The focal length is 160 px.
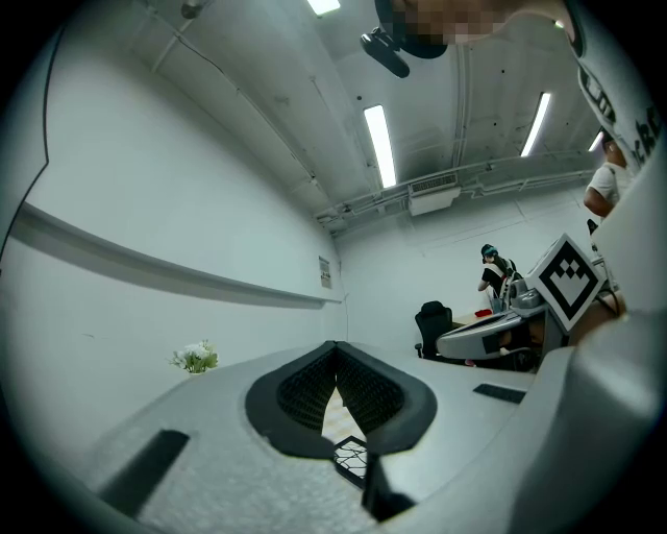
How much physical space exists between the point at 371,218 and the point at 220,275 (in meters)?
3.122

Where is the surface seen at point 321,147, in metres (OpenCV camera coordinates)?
(-0.183, -1.601, 1.860)

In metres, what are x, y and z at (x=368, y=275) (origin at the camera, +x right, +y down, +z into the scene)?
(0.677, 0.242, 3.106)

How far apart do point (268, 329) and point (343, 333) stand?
5.620ft

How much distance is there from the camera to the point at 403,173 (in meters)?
2.502

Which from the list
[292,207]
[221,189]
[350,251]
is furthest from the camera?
[350,251]

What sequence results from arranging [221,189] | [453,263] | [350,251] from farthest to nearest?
[350,251]
[453,263]
[221,189]

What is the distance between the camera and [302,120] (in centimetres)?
146.8

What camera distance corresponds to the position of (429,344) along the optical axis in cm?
178.7

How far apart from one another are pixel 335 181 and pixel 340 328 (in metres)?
2.604

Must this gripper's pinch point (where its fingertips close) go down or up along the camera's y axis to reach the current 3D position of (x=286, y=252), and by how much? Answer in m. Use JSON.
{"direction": "up", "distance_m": 0.186}

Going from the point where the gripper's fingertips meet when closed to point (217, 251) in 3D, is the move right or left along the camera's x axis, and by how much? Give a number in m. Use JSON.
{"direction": "left", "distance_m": 0.891}

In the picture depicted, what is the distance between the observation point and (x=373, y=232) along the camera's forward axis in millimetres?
3315

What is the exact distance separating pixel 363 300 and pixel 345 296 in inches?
14.95

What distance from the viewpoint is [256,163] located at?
1.627m

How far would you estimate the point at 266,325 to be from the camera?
1.449 m

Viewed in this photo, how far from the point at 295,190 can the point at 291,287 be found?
1.372 m

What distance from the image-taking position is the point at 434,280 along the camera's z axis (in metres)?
2.612

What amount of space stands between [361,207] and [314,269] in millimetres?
1569

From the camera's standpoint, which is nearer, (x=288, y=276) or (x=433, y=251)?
(x=288, y=276)

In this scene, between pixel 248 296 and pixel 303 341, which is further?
pixel 303 341

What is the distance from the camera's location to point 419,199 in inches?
97.00

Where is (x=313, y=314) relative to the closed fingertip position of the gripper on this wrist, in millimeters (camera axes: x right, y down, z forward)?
(-339, 719, 2200)

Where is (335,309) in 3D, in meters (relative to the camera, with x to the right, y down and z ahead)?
(0.004, 0.842, 2.833)

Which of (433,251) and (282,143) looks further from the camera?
(433,251)

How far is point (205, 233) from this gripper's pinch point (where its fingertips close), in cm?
130.0

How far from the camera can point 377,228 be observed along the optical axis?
10.804 ft
